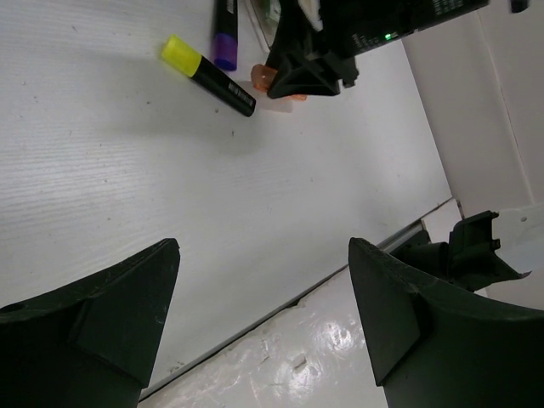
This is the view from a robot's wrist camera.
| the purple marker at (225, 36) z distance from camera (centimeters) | 34 |
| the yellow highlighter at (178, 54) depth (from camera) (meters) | 0.30 |
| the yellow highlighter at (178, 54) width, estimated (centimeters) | 2 |
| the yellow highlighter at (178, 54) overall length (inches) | 4 |
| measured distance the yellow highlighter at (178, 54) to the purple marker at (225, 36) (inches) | 3 |
